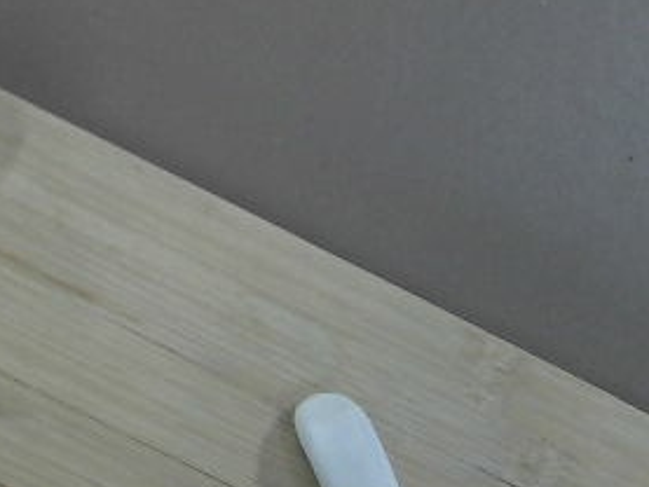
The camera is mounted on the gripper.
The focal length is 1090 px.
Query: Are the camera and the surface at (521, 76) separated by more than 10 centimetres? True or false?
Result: True.
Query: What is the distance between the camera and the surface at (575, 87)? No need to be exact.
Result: 34 centimetres.
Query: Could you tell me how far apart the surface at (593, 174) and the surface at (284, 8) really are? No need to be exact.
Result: 10 centimetres.
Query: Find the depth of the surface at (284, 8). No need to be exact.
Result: 31 centimetres.
